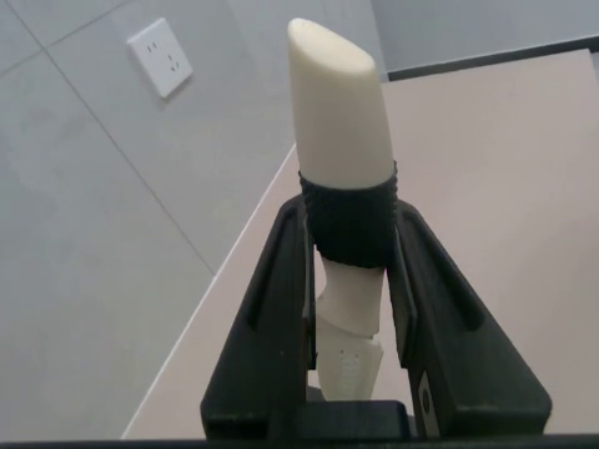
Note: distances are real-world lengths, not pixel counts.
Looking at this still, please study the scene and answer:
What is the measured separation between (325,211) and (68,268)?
0.474m

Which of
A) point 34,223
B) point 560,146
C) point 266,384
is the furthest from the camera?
point 560,146

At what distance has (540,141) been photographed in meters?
0.647

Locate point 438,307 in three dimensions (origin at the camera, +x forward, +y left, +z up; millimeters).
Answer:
(75, -26, -16)

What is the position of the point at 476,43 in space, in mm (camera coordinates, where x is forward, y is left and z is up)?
(2135, -947, 976)

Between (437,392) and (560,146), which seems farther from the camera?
(560,146)

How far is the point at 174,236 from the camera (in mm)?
613

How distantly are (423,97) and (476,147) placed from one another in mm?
243

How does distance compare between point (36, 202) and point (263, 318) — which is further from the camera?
point (36, 202)

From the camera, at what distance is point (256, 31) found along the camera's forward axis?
784 millimetres

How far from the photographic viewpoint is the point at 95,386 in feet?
1.647

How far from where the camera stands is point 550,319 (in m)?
0.429

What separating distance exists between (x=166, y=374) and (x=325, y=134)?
1.909ft

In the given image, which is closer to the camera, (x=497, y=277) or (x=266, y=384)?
(x=266, y=384)

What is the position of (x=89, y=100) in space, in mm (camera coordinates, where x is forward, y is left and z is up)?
(497, 253, 149)

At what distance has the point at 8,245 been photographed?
1.382 feet

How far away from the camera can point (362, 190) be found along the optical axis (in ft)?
0.276

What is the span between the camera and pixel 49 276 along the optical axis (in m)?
0.456

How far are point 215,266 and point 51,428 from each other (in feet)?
1.028

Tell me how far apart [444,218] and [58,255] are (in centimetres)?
51.0

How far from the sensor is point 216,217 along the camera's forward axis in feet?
2.278

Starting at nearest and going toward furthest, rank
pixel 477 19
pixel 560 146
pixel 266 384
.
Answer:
pixel 266 384
pixel 560 146
pixel 477 19

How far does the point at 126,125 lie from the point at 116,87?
0.047 m
